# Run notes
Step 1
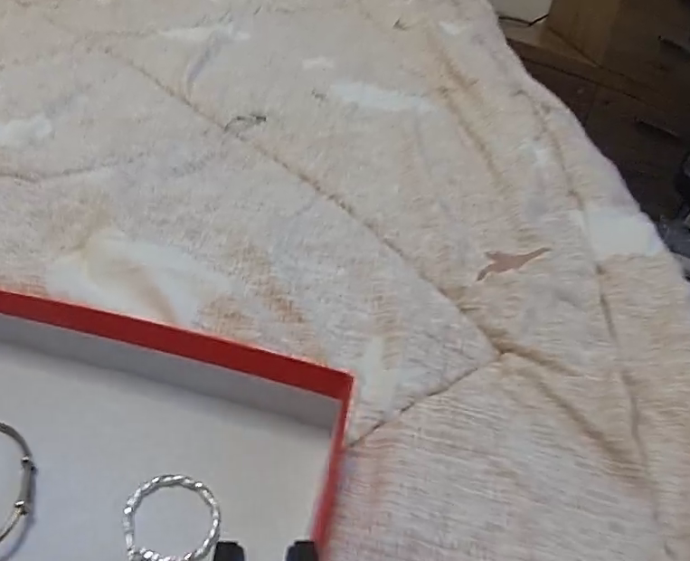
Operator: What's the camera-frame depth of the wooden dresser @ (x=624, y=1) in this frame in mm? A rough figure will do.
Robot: 1206 mm
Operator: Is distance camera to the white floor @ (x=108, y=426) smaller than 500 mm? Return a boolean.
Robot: true
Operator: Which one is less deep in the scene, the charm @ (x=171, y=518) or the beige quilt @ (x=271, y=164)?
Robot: the charm
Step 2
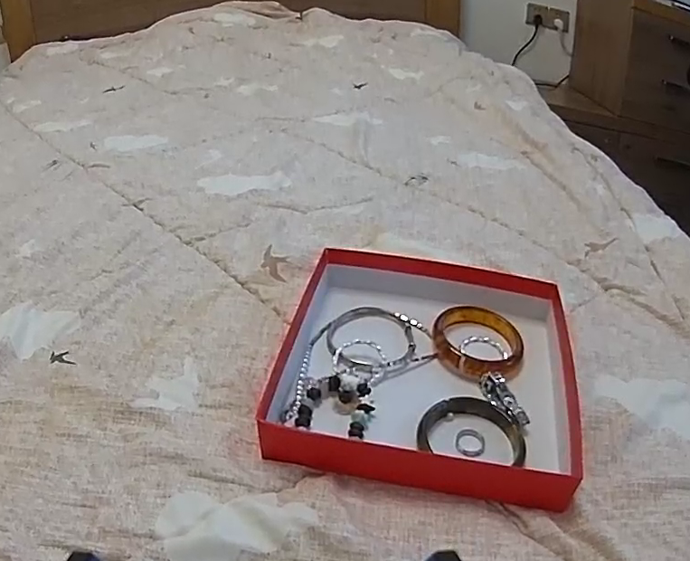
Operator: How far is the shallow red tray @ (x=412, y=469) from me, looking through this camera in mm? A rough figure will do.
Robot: 314 mm
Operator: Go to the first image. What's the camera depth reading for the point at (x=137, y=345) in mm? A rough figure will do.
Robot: 228 mm
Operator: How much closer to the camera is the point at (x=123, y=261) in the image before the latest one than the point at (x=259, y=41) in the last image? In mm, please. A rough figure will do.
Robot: 1080 mm
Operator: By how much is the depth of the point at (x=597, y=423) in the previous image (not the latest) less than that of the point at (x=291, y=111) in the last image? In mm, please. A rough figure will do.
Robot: 714 mm
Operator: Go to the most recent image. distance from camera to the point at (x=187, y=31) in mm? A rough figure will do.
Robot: 1387 mm
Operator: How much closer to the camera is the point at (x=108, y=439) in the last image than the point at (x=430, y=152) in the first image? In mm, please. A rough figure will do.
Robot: 107 mm
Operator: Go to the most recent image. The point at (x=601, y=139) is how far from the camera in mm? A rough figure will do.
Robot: 1661 mm
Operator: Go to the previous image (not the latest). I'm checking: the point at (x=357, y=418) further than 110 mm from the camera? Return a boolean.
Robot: true
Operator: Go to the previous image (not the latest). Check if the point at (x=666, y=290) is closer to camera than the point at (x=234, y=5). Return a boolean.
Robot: true
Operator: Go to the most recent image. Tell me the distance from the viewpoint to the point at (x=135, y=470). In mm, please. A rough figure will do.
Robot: 320 mm
